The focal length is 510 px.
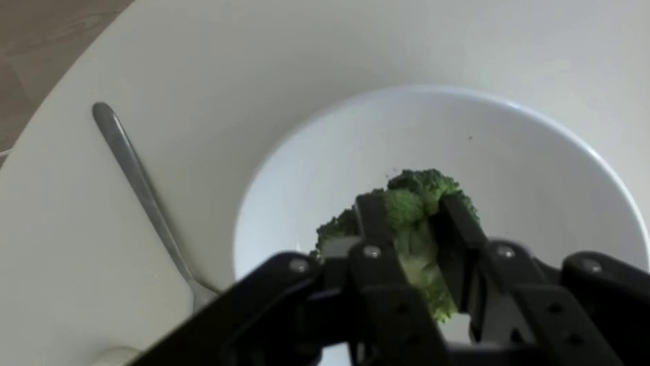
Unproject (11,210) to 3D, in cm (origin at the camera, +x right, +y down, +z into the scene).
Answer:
(-20.9, 1.9, 33.8)

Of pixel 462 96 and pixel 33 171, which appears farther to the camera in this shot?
pixel 33 171

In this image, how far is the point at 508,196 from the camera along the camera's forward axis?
0.26 metres

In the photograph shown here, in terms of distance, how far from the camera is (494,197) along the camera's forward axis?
0.26 meters

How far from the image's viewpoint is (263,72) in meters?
0.26

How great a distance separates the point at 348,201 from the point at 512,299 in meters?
0.18

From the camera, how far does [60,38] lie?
1132mm

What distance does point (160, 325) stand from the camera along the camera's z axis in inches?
13.81

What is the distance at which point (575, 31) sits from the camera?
0.745ft

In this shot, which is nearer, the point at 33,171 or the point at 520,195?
the point at 520,195

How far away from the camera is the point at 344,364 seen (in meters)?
0.28

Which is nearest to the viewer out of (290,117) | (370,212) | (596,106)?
(370,212)

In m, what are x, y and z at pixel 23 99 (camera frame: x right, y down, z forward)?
(-0.731, -0.203, 1.220)

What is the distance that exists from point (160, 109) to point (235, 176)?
0.06 metres

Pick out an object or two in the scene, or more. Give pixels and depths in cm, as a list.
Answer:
- bowl [550, 187]: 23.6 cm
- table [366, 12]: 24.1 cm
- broccoli [418, 249]: 16.8 cm
- spoon [138, 180]: 30.0 cm

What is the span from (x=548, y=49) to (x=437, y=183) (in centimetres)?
10.5

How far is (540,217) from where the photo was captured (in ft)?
0.83

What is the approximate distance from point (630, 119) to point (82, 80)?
28.4 cm
